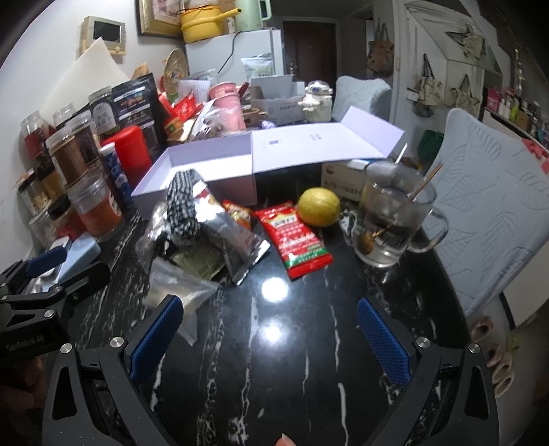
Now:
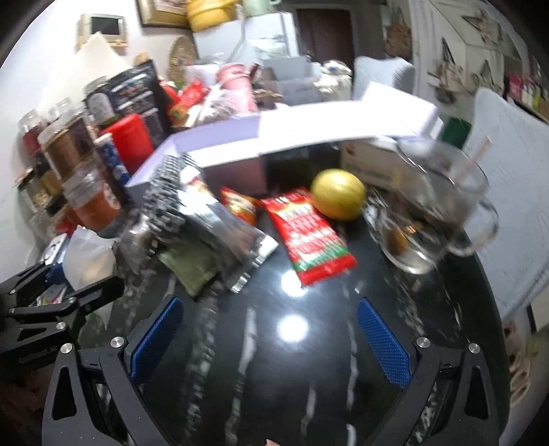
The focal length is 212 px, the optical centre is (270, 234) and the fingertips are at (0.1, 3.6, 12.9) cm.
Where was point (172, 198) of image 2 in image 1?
[191, 208]
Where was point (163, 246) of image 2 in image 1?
[176, 248]
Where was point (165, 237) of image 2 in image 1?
[185, 239]
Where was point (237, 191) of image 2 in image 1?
[235, 203]
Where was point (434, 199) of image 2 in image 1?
[395, 210]
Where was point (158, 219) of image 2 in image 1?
[180, 224]
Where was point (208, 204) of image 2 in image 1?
[218, 213]
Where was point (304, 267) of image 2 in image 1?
[293, 265]
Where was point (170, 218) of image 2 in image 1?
[190, 224]
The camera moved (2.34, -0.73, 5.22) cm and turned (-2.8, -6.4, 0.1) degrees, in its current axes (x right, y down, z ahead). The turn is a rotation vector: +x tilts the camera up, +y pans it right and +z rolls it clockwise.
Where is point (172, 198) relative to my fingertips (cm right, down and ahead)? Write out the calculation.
In image 1: (191, 208)
Lens distortion: too large to triangulate
Depth by eye ≈ 16.1 cm
Right of the camera ≈ -8.1 cm
Down from the camera ≈ -2.9 cm
Offset = (right, down, depth) - fingertips = (-8.1, -2.9, 16.1) - (0.1, 3.6, 12.9) = (-8.2, -6.5, 3.2) cm
Between the fingers? no
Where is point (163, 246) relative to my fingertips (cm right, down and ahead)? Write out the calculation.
In image 1: (176, 248)
Lens distortion: small
Without the rotation = (176, 248) rotated by (2.8, 6.4, -0.1) degrees = (203, 237)
Shift in x = 203 - 163 = 40 px
Pixels from centre = 203 - 270 = -67 px
Depth = (focal length × move right - pixels from centre × move ahead) / shift = (212 × 2.34 - (-67) × 5.22) / 40 = (496.08 - (-349.74)) / 40 = 845.82 / 40 = 21.1 cm
Right of the camera ≈ -11.6 cm
Down from the camera ≈ 1.4 cm
Offset = (right, down, depth) - fingertips = (-11.6, 1.4, 21.1) - (0.1, 3.6, 12.9) = (-11.7, -2.2, 8.2) cm
Between the fingers? no
